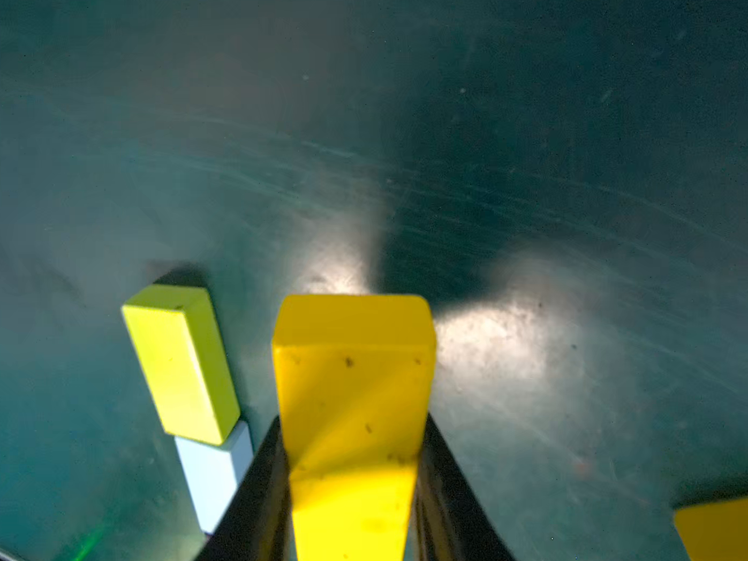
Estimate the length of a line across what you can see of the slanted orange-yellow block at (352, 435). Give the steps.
Actual span ≈ 3.0 cm
Edge pixels: (282, 435), (423, 435)
Apparent span = 423 − 282 = 141 px
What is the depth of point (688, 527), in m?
0.102
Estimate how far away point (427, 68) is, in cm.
8.5
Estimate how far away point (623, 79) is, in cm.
7.5
